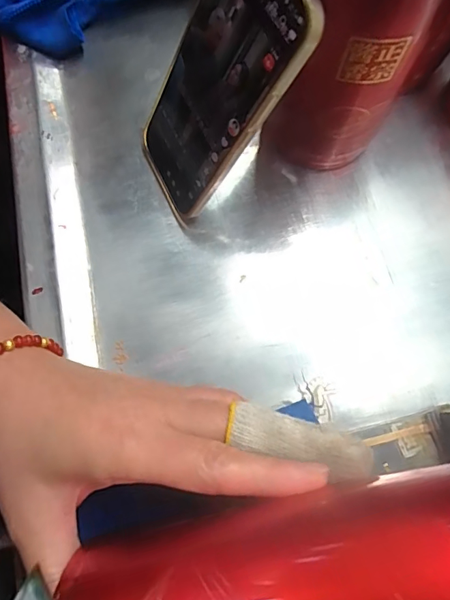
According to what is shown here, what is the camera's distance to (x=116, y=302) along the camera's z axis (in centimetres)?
29.4

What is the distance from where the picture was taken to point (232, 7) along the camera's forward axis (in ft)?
0.677

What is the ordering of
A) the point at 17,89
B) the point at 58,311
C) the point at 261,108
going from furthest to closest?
the point at 17,89, the point at 58,311, the point at 261,108

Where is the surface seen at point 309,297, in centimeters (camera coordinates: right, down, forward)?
(5.5, -0.2, 29.4)

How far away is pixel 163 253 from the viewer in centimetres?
30.1

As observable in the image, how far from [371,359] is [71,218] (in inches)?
8.67

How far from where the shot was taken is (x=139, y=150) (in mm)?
317

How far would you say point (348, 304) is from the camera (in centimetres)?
29.4

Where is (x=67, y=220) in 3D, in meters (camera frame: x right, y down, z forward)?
(-0.109, -0.055, 0.301)

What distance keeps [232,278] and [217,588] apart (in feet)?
0.566

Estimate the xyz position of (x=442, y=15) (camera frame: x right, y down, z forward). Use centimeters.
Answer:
(12.8, -16.8, 24.8)

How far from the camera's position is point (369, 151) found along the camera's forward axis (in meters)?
0.317

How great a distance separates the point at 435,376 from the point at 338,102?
174mm

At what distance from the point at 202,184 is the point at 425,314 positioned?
16.4 cm

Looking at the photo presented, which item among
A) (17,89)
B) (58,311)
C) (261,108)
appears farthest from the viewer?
(17,89)

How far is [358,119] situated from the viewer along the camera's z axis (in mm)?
250

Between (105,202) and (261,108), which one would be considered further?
(105,202)

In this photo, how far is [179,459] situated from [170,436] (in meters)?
0.012

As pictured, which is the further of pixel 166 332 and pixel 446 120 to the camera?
pixel 446 120

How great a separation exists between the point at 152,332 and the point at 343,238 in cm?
14.1

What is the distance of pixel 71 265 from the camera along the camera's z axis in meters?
0.295

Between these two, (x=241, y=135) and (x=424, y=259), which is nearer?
(x=241, y=135)

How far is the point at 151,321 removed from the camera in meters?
0.291
